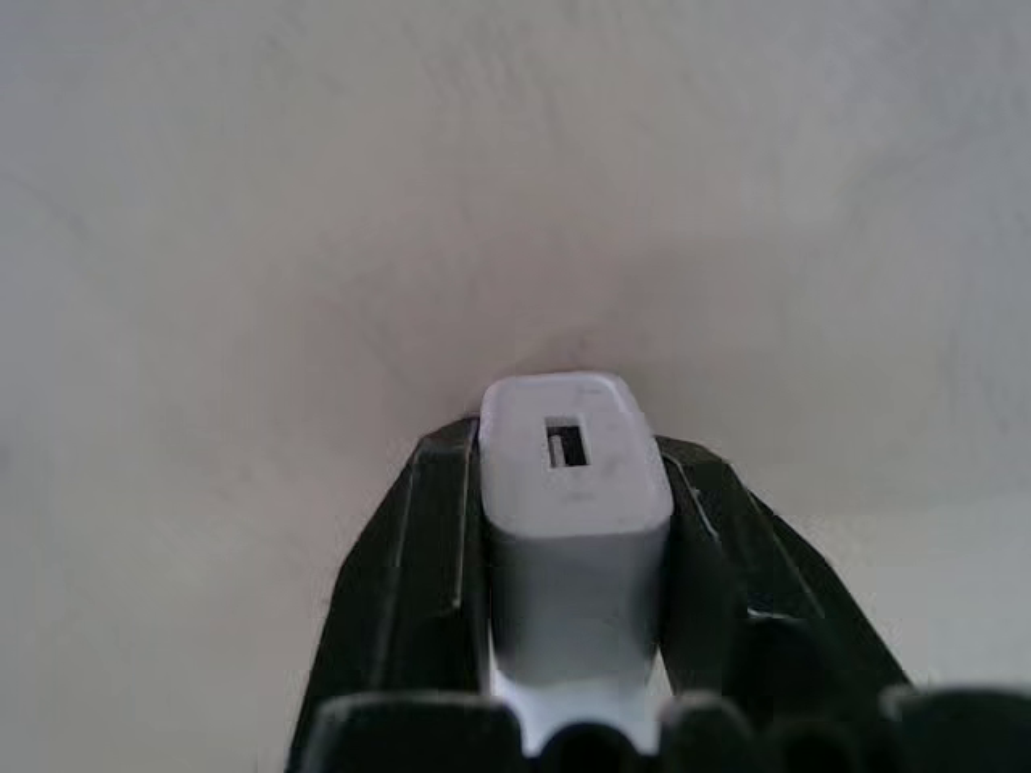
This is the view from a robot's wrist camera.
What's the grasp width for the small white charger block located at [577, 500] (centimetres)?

roughly 2.0 centimetres

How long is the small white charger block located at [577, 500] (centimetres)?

It's 4.1 centimetres long.

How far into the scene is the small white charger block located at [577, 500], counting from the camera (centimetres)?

It's roughly 7.3 centimetres from the lens.

